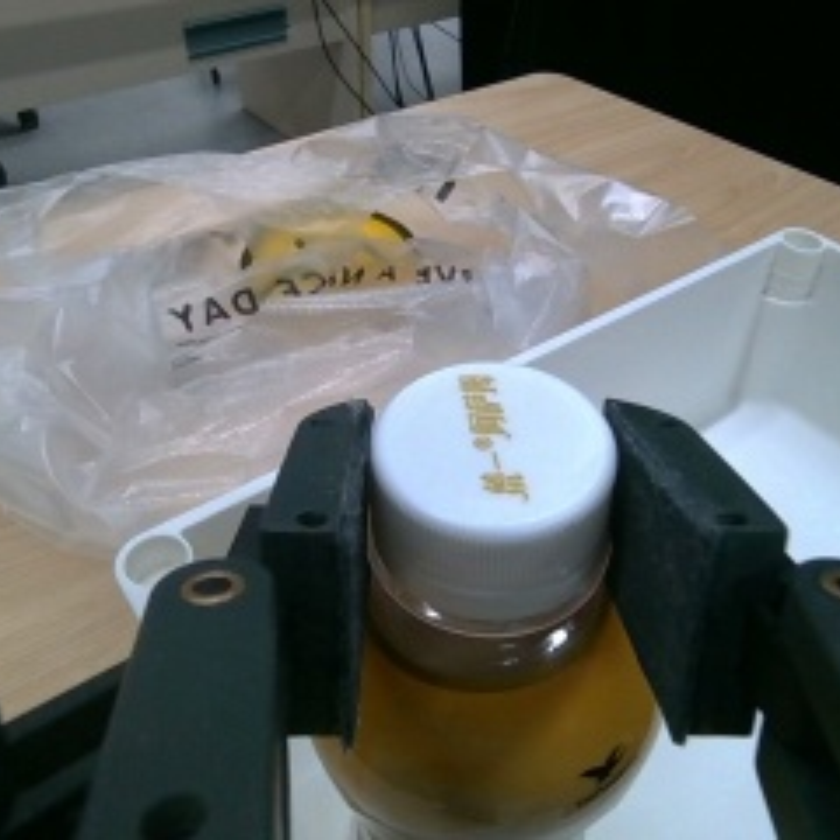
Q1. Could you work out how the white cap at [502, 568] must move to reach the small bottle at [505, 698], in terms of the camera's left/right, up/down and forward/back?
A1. Right: 0.1 centimeters; down: 1.6 centimeters; forward: 0.6 centimeters.

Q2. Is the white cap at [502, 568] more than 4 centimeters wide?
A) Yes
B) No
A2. B

